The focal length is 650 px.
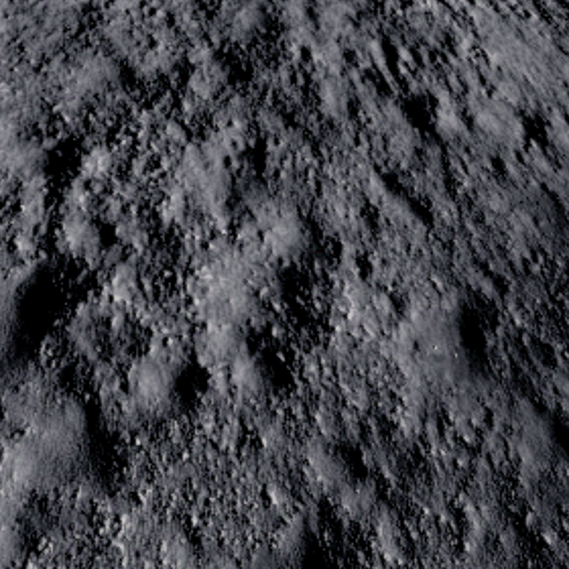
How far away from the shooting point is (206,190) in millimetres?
9501

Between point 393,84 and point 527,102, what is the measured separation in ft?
11.8

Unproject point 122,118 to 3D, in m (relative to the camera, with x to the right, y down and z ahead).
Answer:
(-2.46, -2.58, 9.74)

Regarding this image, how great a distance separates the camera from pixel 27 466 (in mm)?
6764

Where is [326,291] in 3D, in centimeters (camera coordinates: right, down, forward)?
(59, 3, 913)

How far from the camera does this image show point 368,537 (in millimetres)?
7446

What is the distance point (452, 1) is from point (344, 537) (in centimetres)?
1485

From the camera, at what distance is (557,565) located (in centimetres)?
788

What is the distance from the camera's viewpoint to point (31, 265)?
311 inches

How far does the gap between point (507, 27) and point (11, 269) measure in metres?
14.9

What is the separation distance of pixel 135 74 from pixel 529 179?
7.61 meters

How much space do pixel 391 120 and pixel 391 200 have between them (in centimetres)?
222

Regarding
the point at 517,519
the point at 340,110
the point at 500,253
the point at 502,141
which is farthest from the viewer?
the point at 502,141

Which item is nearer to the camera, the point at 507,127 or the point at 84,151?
the point at 84,151

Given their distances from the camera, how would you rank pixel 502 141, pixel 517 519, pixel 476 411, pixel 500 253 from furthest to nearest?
1. pixel 502 141
2. pixel 500 253
3. pixel 476 411
4. pixel 517 519

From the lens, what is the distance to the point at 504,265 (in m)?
10.6

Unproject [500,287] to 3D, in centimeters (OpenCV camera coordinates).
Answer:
(341, -2, 1027)

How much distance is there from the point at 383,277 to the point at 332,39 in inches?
246

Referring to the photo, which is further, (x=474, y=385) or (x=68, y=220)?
(x=474, y=385)

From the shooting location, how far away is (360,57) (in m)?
13.1

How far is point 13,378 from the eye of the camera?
7.14 metres

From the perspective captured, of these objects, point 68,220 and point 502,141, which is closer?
point 68,220

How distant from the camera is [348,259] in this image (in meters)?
9.61
